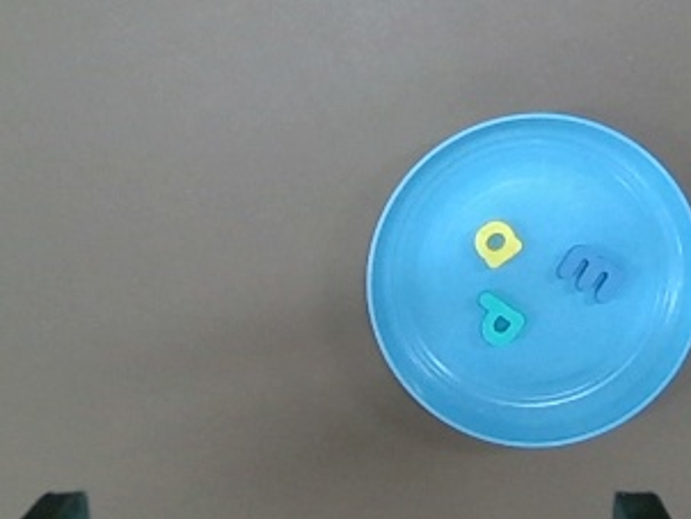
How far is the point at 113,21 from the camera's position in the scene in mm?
529

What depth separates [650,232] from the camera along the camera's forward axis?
1.699ft

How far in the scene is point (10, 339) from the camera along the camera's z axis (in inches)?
22.20

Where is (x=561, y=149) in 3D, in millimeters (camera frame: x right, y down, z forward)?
(128, -65, 515)

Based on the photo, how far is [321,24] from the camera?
20.53 inches

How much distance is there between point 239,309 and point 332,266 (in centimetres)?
6.3

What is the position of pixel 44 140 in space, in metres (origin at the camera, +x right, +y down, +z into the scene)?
(-0.180, -0.073, 0.543)

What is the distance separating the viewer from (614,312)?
0.529 metres

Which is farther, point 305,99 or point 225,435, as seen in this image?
point 225,435

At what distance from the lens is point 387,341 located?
0.524 metres

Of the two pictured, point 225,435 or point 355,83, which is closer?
point 355,83

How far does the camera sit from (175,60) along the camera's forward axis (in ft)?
1.740

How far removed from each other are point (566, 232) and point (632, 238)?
0.040m

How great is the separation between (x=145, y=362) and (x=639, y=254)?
1.008 ft

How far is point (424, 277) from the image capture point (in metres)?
0.532

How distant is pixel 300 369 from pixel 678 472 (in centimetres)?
24.3

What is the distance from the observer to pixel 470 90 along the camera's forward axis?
1.714 ft

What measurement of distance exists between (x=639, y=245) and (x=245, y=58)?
0.856ft

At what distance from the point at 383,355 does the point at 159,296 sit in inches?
5.57

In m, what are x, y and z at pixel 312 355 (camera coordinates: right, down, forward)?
(-0.019, 0.058, 0.554)
